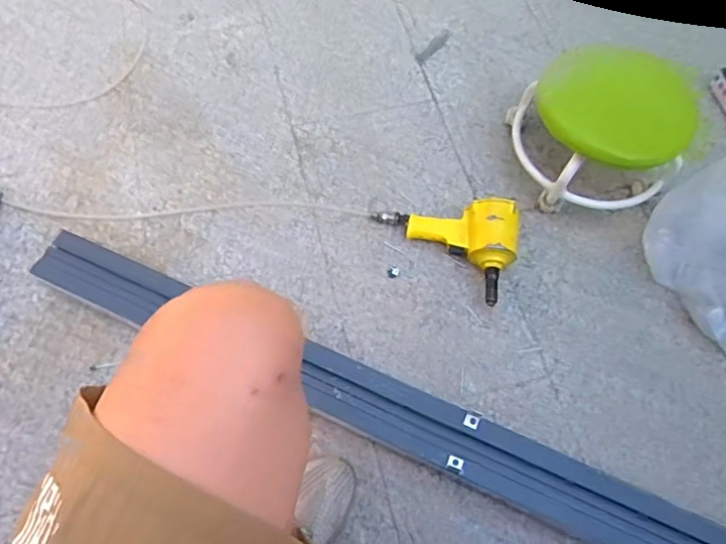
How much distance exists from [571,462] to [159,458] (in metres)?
0.648

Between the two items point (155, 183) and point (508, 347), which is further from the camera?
point (155, 183)

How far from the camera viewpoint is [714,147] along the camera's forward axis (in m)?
1.149

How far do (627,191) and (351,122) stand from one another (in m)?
0.556

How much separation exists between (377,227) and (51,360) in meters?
0.576

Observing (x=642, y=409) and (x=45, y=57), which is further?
(x=45, y=57)

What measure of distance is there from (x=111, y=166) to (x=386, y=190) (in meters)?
0.520

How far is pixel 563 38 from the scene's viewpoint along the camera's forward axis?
1.283 metres

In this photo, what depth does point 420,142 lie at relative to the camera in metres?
1.126

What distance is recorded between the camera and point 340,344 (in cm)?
92.0

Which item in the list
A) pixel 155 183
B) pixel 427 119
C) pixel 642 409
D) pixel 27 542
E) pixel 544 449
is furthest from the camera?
pixel 427 119

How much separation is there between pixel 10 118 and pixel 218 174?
44.0 centimetres

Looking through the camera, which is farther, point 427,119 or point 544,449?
point 427,119

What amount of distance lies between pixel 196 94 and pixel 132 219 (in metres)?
0.317

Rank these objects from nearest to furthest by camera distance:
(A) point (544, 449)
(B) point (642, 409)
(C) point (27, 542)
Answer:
(C) point (27, 542), (A) point (544, 449), (B) point (642, 409)

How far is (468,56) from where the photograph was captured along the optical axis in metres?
1.243

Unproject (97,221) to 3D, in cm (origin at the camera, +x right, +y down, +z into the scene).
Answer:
(-47.1, -8.9, 100.3)

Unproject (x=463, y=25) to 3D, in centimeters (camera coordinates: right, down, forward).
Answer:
(23.1, -56.9, 129.8)

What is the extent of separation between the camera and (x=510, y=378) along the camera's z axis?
0.905 meters

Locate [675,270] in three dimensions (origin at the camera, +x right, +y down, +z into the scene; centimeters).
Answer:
(54.9, -0.3, 98.8)

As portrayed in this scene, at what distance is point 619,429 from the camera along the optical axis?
2.900 feet

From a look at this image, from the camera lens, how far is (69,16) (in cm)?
125.6

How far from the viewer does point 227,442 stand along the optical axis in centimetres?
36.8
